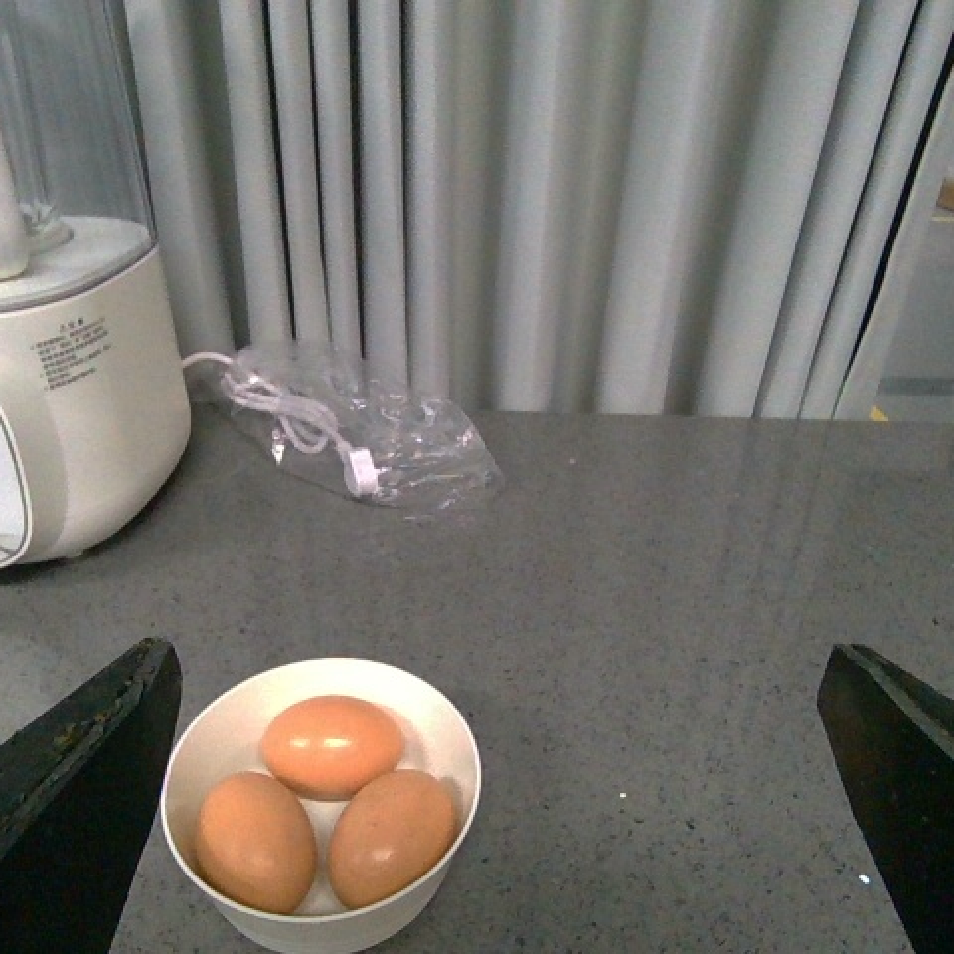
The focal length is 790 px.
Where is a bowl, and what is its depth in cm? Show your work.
Pixel: (219, 740)
Edge pixels: (223, 695), (429, 901)
Span in the image = sqrt((429 - 223)^2 + (901 - 695)^2) = 291 px
Real span ≈ 11.5 cm
Distance = focal length * real span / span in the image = 790 * 11.5 / 291 = 31.2 cm
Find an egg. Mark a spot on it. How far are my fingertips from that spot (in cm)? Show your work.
Where the fingertips would meet: pixel (484, 664), depth ≈ 10.0 cm
Egg: pixel (255, 835), depth ≈ 27.9 cm
Forward = object depth - fingertip depth = 27.9 - 10.0 = 17.9 cm
Right of the fingertips ≈ -6.7 cm
Down from the fingertips ≈ 10.1 cm
Distance = sqrt(forward^2 + right^2 + down^2) = sqrt(17.9^2 + (-6.7)^2 + 10.1^2) = 21.6 cm
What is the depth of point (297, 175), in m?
0.571
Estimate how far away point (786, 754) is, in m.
0.362
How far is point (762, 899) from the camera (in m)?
0.302
